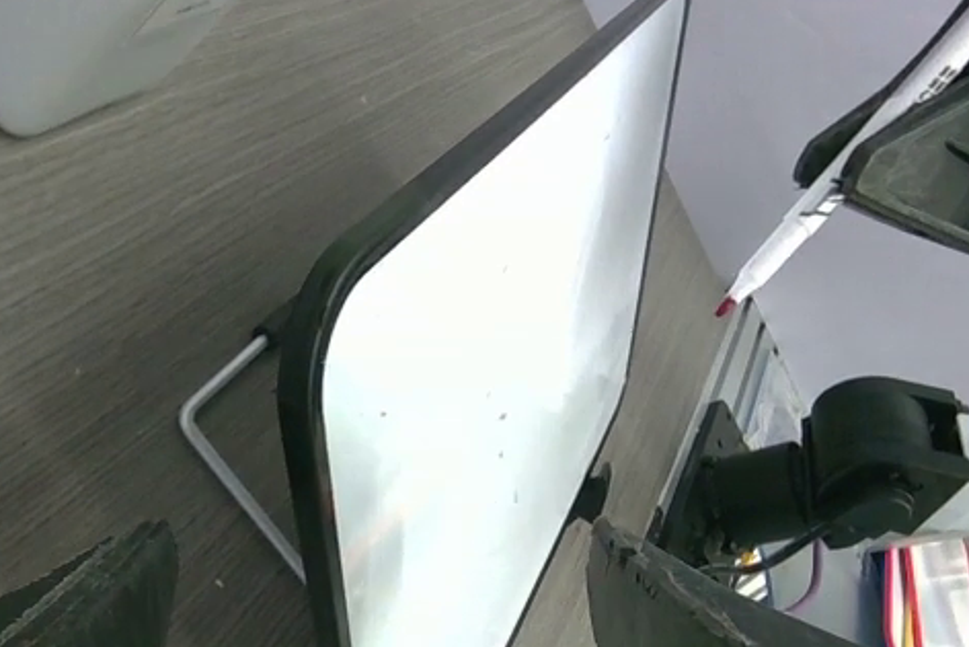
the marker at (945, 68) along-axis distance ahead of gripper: 156 mm.
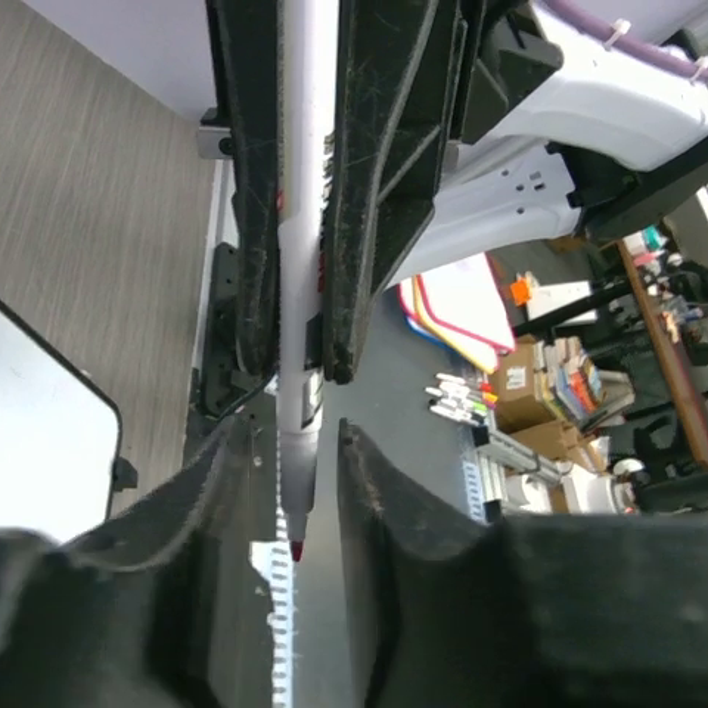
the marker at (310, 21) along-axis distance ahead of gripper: 27 mm.
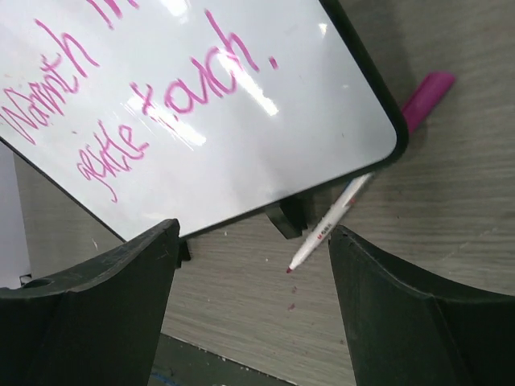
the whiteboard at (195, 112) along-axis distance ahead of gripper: 80 mm.
